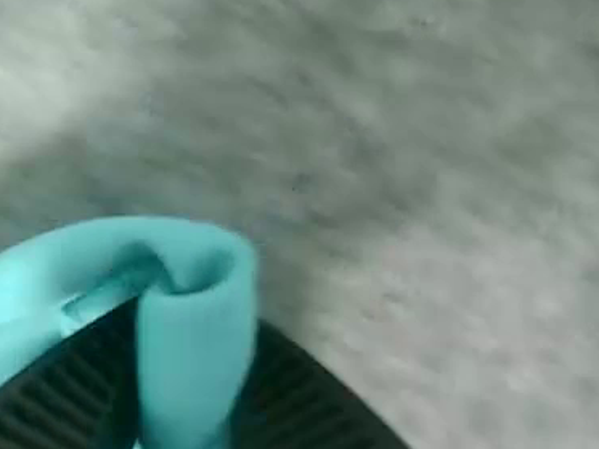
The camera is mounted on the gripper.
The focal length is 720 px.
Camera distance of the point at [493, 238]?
Approximately 13.2 cm
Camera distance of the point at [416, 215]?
Approximately 12.9 cm
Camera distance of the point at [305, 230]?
Approximately 12.9 cm
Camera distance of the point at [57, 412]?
Approximately 9.6 cm
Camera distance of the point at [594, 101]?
Approximately 12.2 cm
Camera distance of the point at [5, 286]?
Approximately 11.7 cm
